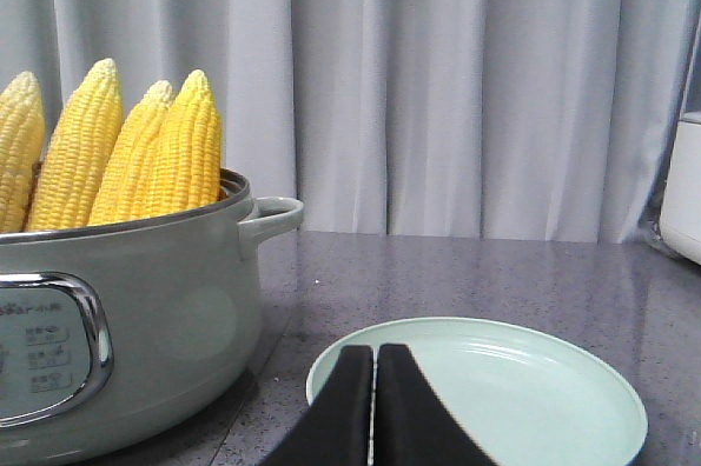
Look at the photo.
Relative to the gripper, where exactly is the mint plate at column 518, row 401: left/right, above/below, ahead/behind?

9.4 cm right; 15.8 cm down; 20.8 cm forward

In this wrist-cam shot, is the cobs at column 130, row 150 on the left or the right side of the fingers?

Left

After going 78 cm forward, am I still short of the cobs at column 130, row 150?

No

